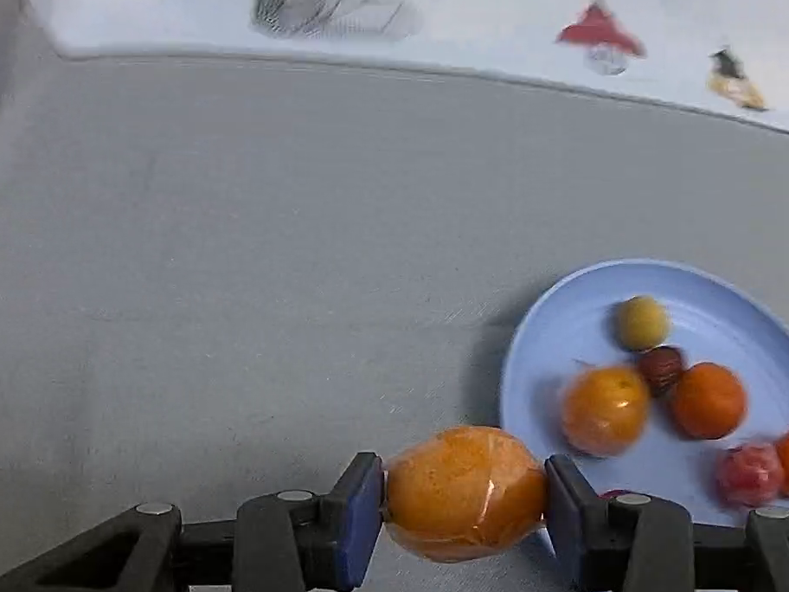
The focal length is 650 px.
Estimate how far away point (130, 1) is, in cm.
38.7
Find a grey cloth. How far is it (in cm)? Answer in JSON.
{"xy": [244, 272], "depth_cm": 29.6}
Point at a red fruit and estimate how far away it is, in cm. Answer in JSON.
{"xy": [749, 475], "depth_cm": 26.9}
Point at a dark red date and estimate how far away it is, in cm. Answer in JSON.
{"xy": [661, 368], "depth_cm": 30.1}
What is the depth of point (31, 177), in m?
0.29
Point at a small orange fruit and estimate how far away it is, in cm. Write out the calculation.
Pixel: (465, 493)
Endpoints: (465, 426), (465, 559)
Span in the image = 559 - 426 = 133 px
True span ≈ 3.0 cm
Distance from the camera = focal length · true span / span in the image = 650 · 3.0 / 133 = 14.7 cm
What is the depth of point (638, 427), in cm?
26.5
